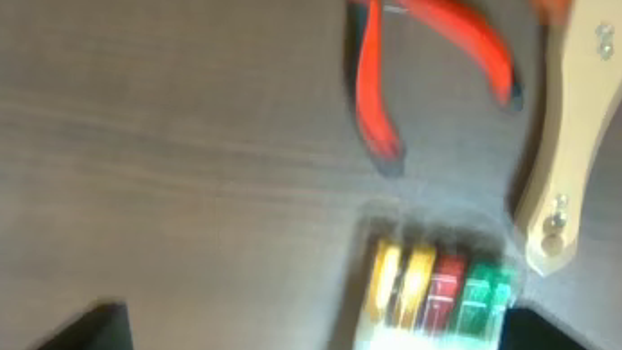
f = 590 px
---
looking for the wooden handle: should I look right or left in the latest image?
Right.

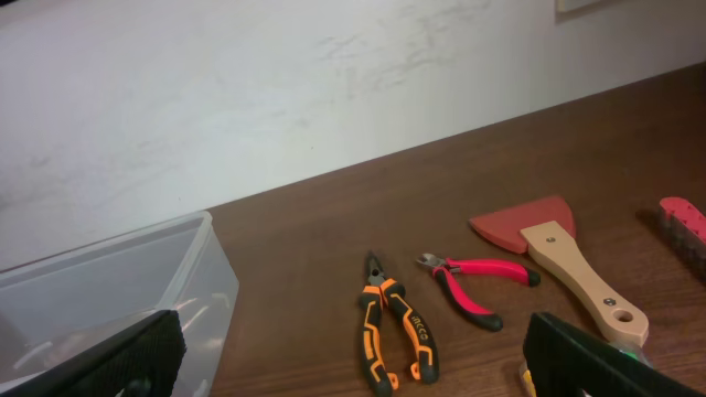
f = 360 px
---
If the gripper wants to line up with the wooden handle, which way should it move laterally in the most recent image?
Right.

